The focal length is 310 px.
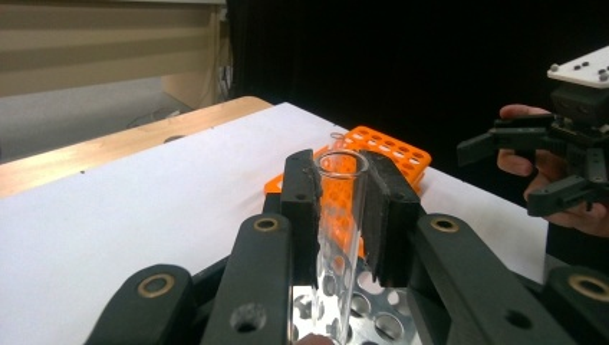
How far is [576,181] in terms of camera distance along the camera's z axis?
0.752 ft

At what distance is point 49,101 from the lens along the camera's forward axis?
1609 mm

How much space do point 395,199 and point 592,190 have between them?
0.242 m

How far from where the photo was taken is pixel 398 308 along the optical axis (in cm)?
20.7

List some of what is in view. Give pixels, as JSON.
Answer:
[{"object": "clear glass test tube", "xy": [333, 237]}]

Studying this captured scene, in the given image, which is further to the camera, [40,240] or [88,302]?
[40,240]

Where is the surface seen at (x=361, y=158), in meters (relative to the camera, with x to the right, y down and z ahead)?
(0.018, -0.004, 0.097)

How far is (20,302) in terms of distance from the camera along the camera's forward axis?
0.796 ft

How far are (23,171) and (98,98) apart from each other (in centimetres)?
172.9

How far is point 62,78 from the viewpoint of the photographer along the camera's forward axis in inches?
53.72

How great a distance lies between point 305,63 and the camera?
1.352 metres

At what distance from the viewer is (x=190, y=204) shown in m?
0.363

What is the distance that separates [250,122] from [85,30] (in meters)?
1.265

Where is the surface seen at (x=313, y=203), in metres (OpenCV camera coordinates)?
(0.002, 0.008, 0.080)

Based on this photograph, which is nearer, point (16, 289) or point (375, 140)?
point (16, 289)

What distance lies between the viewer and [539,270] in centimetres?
35.5

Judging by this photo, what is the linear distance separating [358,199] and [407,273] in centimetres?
2.4

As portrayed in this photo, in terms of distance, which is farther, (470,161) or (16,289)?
(470,161)
